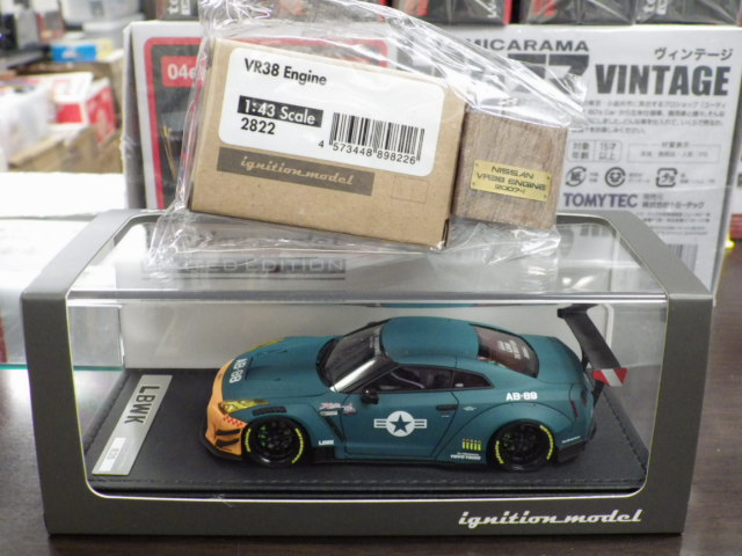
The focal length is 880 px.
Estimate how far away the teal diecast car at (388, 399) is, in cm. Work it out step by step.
Opposite edges: (206, 409), (623, 383)
Physical span ~ 11.6 cm
Span in pixels = sqrt((623 - 206)**2 + (409 - 383)**2) = 418 px
Distance = focal length * physical span / span in pixels = 880 * 11.6 / 418 = 24.4 cm
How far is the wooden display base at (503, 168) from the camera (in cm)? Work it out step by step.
Opposite edges: (517, 120), (503, 224)
Physical span ~ 3.0 cm
Span in pixels = sqrt((517 - 503)**2 + (224 - 120)**2) = 105 px
Distance = focal length * physical span / span in pixels = 880 * 3.0 / 105 = 25.1 cm
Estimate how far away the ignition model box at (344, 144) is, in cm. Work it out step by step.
Opposite edges: (198, 127), (457, 165)
Physical span ~ 7.3 cm
Span in pixels = sqrt((457 - 198)**2 + (165 - 127)**2) = 262 px
Distance = focal length * physical span / span in pixels = 880 * 7.3 / 262 = 24.5 cm
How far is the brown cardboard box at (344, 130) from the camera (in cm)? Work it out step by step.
Opposite edges: (198, 127), (457, 165)
Physical span ~ 7.3 cm
Span in pixels = sqrt((457 - 198)**2 + (165 - 127)**2) = 262 px
Distance = focal length * physical span / span in pixels = 880 * 7.3 / 262 = 24.5 cm
